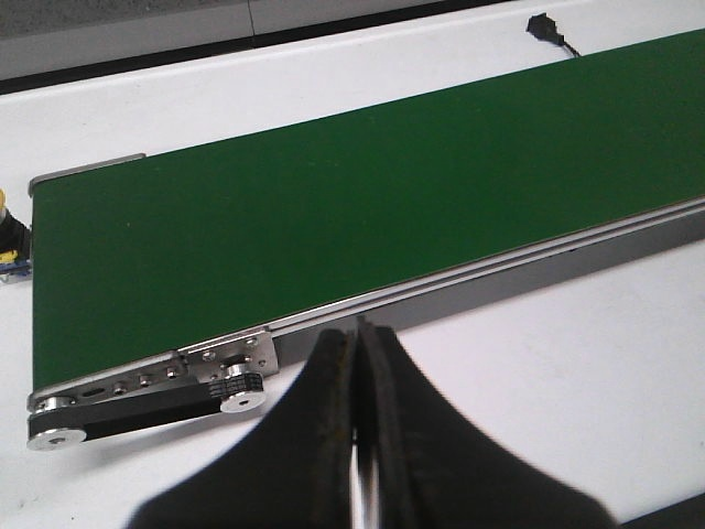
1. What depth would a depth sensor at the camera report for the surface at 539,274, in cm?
39.9
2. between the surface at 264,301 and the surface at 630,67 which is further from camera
surface at 630,67
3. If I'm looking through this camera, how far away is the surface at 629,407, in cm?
35.2
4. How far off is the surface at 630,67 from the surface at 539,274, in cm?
18.2
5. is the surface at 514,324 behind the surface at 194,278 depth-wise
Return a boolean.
true
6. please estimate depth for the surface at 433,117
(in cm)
40.2
